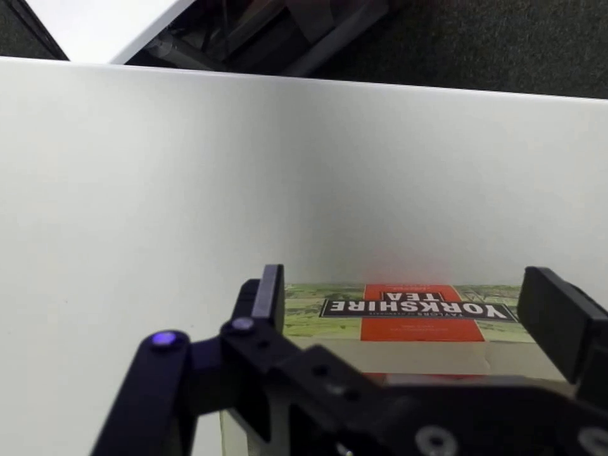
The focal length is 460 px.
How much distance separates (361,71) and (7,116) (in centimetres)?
98.9

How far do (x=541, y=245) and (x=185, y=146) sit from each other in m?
0.302

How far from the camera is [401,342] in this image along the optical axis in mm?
266

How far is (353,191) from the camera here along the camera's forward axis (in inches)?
14.91

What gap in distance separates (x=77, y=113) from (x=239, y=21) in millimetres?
643

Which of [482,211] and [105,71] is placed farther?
[105,71]

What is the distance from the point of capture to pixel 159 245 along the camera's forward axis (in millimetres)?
416

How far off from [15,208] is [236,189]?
0.209m

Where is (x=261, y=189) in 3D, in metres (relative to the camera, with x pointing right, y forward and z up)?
(-0.035, 0.391, 0.033)

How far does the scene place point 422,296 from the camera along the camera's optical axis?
0.348 meters

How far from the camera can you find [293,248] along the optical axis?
1.298ft

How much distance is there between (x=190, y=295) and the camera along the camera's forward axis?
41.9 cm

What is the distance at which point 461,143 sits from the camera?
35.8 cm

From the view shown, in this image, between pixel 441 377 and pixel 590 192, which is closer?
pixel 441 377

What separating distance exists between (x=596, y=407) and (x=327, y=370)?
1.91 inches

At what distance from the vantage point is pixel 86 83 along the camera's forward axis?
1.315 feet

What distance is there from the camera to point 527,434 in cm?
8.2

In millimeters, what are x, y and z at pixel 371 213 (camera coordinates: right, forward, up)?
(56, 380, 12)

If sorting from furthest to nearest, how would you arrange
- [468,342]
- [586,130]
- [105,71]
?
[105,71] > [586,130] > [468,342]

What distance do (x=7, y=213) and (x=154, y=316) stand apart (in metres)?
0.165

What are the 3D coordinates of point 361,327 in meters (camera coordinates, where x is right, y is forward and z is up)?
(0.036, 0.288, -0.062)

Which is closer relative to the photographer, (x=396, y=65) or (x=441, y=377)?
(x=441, y=377)

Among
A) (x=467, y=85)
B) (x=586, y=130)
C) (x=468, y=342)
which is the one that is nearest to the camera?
(x=468, y=342)
